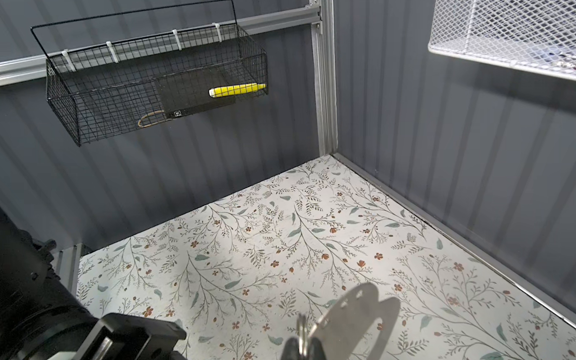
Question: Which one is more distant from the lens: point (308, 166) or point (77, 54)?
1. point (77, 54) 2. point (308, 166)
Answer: 2. point (308, 166)

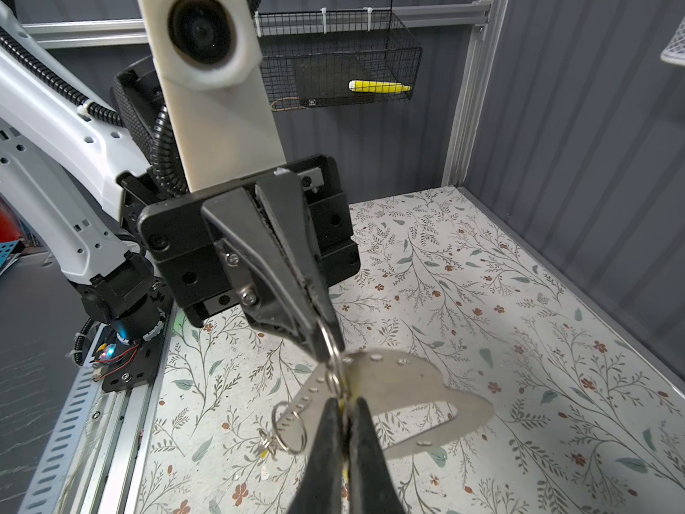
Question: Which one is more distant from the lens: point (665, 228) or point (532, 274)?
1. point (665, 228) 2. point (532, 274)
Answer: 2. point (532, 274)

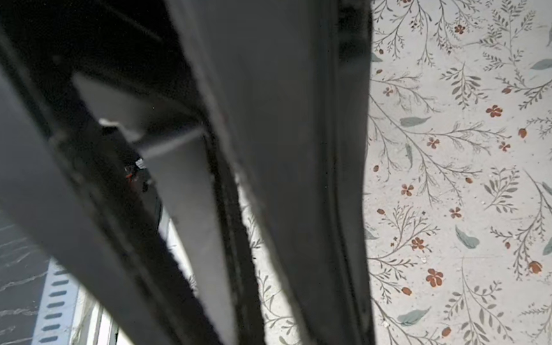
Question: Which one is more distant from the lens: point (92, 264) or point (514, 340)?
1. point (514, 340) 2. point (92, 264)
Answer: 1. point (514, 340)

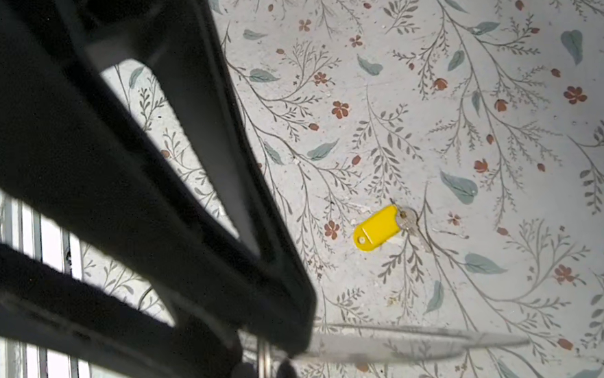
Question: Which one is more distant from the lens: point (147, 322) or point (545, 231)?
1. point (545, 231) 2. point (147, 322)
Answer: 1. point (545, 231)

